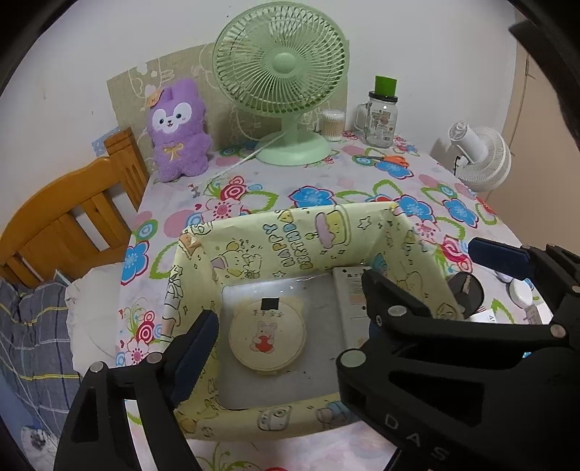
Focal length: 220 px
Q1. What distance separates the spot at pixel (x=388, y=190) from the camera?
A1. The depth is 36.0 cm.

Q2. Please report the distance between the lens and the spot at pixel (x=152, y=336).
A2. Depth: 20.6 cm.

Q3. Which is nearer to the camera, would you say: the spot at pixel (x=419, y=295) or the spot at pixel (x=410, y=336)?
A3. The spot at pixel (x=410, y=336) is closest.

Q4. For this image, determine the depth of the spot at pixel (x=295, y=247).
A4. It's roughly 20.4 cm from the lens.

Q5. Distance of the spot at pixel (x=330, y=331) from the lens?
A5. Roughly 20.3 cm.

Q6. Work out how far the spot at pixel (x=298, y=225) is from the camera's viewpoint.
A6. The spot at pixel (x=298, y=225) sits about 18.7 cm away.

